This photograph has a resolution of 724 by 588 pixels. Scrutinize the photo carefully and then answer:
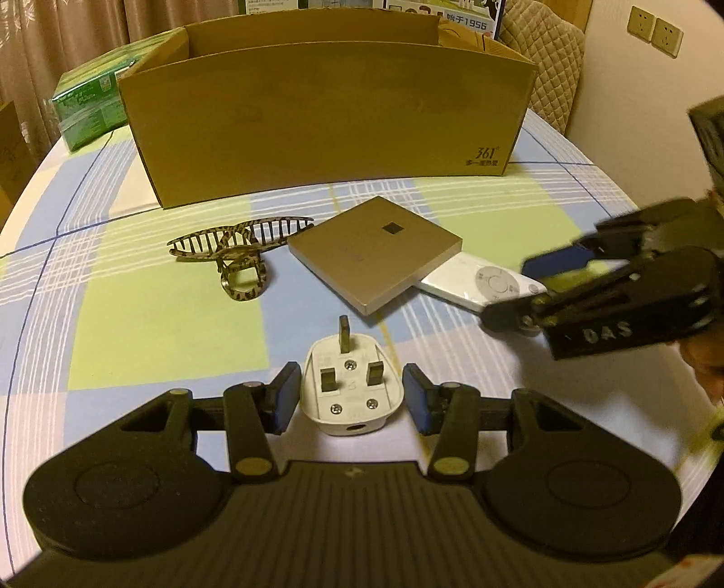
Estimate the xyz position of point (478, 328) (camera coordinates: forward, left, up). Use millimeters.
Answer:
(204, -80, -25)

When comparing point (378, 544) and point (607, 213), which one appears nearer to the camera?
point (378, 544)

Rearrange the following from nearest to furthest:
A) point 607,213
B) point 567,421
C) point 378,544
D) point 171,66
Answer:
1. point 378,544
2. point 567,421
3. point 171,66
4. point 607,213

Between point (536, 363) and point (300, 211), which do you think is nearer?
point (536, 363)

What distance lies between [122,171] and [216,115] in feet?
0.617

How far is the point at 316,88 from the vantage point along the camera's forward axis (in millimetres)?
207

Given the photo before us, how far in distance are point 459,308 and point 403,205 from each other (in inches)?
4.16

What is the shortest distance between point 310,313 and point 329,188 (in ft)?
0.415

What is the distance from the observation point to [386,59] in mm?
196

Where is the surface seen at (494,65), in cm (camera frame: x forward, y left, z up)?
(20.7, -11.1, 17.6)

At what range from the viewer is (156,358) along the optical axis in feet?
0.590

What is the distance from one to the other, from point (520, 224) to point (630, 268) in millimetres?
160

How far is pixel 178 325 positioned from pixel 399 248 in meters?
0.153

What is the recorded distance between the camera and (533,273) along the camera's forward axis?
0.219 meters

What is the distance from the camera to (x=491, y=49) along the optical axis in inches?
10.12

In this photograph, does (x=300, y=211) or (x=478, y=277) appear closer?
(x=478, y=277)

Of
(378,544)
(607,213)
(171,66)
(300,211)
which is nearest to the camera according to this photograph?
(378,544)

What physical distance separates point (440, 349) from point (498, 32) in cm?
59.4

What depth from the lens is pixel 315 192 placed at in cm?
27.8

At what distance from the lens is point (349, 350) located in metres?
0.161

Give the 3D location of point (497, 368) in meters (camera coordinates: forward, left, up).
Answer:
(0.187, -0.087, -0.048)

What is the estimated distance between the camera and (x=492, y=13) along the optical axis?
411 mm

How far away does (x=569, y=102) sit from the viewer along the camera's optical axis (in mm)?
689
